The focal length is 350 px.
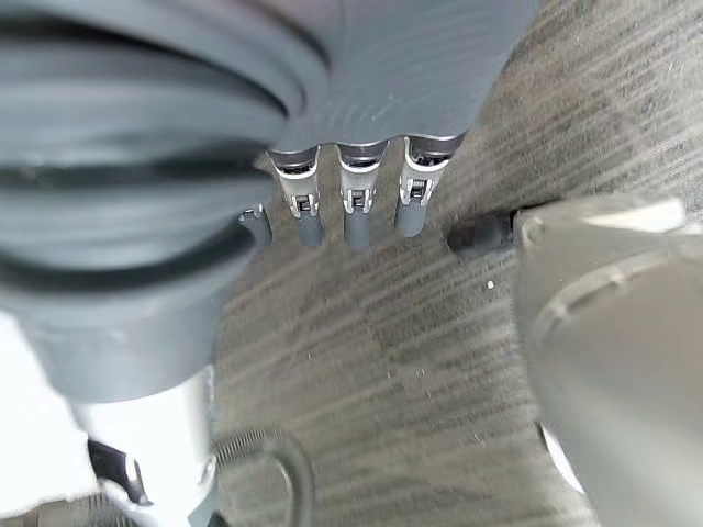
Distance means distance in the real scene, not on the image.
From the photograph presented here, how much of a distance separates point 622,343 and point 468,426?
56.9 centimetres

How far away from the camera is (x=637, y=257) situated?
18.8 centimetres

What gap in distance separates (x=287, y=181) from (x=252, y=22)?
11.2cm

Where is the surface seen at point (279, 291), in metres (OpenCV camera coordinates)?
(-0.116, 0.022, 0.727)

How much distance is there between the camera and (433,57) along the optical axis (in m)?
0.076

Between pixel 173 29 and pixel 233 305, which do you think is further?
pixel 233 305

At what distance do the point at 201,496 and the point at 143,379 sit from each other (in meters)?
0.043

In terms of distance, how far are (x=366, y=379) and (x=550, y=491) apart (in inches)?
15.10

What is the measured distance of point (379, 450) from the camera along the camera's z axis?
71.9 centimetres

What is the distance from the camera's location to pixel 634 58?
0.498m

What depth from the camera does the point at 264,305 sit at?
0.745 m

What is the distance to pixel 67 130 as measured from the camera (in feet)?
0.123

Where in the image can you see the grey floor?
(419, 363)

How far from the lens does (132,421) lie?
6.5 cm

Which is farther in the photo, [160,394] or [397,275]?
[397,275]

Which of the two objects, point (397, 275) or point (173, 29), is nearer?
point (173, 29)

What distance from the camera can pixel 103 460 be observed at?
0.065m

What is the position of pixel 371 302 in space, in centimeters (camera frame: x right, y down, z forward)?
(7.2, 4.2, 67.1)
